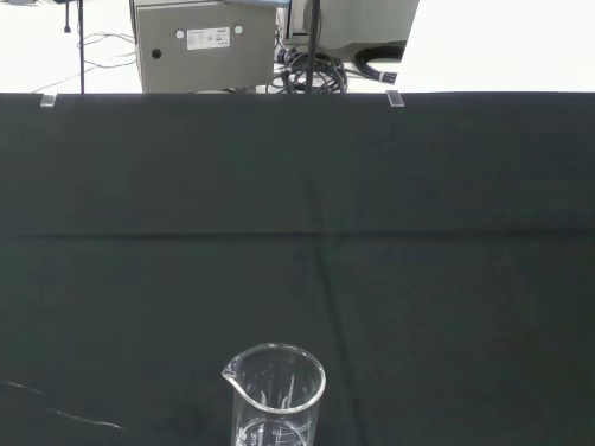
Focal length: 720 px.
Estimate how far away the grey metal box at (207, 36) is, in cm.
213.9
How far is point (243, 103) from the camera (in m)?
1.025
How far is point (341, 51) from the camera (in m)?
2.787
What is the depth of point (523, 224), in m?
0.827
